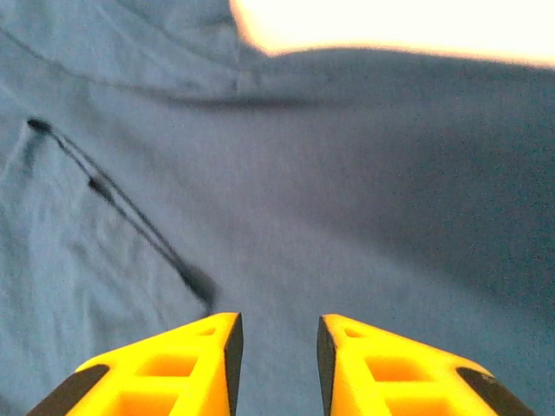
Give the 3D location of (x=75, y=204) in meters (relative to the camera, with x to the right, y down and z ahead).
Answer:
(-0.116, -0.002, 0.197)

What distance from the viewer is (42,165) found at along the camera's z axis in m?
0.210

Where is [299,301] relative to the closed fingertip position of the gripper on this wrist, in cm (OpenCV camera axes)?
(0.8, 0.4, 4.2)

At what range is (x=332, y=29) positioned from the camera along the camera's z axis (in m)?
0.130

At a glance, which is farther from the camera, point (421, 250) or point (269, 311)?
point (269, 311)

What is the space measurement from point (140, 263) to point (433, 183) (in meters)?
0.141

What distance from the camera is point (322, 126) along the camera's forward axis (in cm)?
13.2

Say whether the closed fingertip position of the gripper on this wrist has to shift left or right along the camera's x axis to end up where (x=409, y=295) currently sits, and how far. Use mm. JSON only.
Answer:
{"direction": "right", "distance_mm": 45}

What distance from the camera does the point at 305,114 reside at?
0.442 ft

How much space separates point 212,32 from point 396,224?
11.7 centimetres

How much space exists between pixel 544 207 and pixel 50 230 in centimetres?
24.3

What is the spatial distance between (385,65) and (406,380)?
0.102 metres

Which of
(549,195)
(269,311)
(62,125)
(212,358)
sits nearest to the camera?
(212,358)

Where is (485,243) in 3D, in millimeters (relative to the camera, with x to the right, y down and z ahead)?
(67, 11, 108)

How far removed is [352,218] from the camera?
127 millimetres

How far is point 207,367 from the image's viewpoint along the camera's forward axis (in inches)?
2.50

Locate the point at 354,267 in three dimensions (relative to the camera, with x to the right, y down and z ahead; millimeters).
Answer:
(29, 22, 127)

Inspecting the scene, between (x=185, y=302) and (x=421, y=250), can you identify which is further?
(x=185, y=302)

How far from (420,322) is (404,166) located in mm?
54

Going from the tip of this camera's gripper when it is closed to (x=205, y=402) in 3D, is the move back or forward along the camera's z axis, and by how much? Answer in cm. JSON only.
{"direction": "back", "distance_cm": 3.7}

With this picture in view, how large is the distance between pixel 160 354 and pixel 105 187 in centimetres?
14.0

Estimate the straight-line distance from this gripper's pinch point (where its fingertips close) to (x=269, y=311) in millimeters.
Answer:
49

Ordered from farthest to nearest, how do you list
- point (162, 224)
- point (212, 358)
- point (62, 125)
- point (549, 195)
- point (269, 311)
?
1. point (62, 125)
2. point (162, 224)
3. point (269, 311)
4. point (549, 195)
5. point (212, 358)

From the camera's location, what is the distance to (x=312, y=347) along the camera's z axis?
0.438 feet

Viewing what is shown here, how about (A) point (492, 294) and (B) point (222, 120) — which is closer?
(A) point (492, 294)

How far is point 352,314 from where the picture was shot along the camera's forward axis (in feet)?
0.416

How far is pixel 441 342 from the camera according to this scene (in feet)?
0.373
